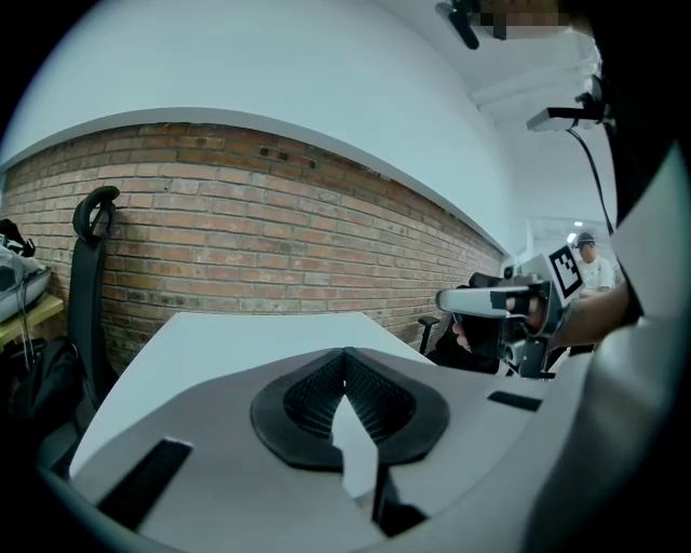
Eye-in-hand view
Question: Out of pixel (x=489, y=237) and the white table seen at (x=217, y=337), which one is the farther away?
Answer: Pixel (x=489, y=237)

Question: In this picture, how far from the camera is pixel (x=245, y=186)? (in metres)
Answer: 0.476m

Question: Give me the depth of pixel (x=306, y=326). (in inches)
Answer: 22.6in

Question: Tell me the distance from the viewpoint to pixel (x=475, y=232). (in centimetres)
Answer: 131.2cm

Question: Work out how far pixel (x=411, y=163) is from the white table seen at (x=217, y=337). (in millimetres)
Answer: 996mm

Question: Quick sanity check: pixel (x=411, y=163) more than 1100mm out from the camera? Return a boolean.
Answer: False

